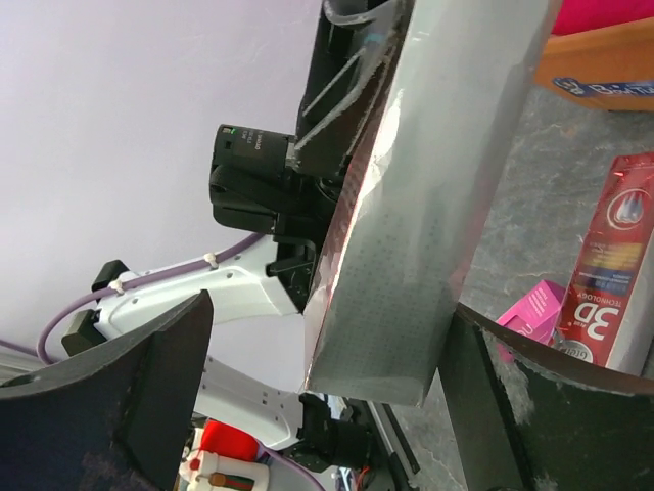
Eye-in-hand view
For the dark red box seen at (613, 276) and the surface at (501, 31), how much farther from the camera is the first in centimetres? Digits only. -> 22.0
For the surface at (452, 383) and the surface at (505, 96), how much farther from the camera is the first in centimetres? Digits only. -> 2.2
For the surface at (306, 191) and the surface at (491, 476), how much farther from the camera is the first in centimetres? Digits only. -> 16.9
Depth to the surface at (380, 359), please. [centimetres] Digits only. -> 12.1
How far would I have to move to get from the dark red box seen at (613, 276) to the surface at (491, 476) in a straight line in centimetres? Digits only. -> 29.5
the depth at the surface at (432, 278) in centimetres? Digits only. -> 11.5
